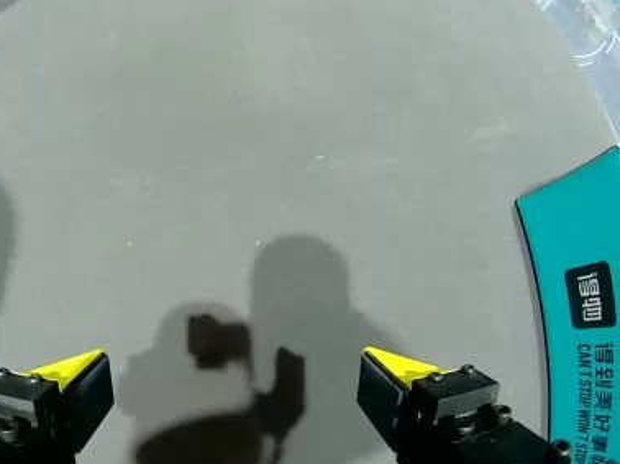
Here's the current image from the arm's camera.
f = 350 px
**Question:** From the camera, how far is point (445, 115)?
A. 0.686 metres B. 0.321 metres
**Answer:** B.

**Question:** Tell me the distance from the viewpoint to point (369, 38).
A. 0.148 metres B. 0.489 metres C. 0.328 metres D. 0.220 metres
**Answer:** C.

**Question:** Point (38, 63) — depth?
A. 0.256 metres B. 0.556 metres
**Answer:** A.

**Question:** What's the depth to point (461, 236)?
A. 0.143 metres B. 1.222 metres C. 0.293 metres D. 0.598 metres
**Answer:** C.

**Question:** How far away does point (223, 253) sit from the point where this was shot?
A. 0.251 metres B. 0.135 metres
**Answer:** A.

